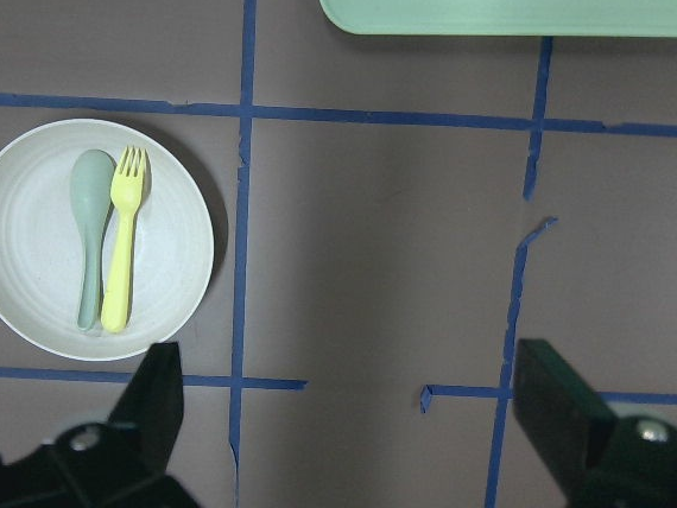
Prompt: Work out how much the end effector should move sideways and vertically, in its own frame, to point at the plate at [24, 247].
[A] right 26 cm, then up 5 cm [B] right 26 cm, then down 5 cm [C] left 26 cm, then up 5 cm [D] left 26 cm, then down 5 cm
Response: [D]

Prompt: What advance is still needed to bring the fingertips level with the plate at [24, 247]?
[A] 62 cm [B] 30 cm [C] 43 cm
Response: [B]

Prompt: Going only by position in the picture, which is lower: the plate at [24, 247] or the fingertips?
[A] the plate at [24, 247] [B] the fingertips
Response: [B]

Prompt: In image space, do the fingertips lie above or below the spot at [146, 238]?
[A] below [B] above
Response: [A]

